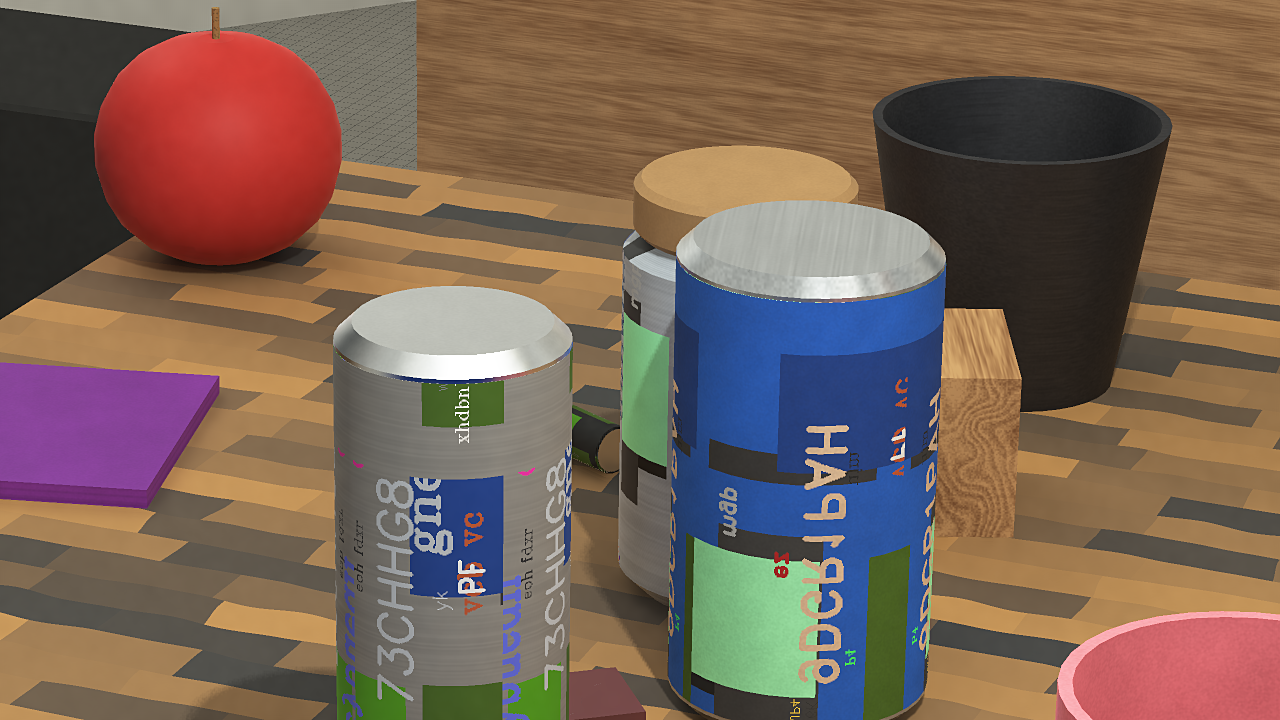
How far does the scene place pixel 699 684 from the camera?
1006 millimetres

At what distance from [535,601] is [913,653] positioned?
0.473 ft

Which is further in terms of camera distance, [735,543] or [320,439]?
[320,439]

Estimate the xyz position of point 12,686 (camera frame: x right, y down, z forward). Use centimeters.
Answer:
(-15.9, 8.3, 102.5)

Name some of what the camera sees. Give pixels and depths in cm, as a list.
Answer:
- can [804, 462]: 97.2 cm

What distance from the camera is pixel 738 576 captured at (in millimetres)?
987

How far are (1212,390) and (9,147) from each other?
1.87m

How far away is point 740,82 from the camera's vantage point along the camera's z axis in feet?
5.04

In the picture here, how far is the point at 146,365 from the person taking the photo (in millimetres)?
1240

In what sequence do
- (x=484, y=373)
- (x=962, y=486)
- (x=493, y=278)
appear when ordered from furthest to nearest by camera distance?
(x=493, y=278) > (x=962, y=486) > (x=484, y=373)

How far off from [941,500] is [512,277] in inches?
9.67

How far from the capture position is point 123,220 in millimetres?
1313

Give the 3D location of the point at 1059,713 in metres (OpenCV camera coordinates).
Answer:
(0.085, 0.071, 0.817)

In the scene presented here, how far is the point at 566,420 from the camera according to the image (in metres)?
0.89

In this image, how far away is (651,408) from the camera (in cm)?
105.4

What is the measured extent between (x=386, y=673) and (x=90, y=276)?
0.45m

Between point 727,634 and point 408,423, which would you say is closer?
point 408,423

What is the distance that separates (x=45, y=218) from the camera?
2.99m
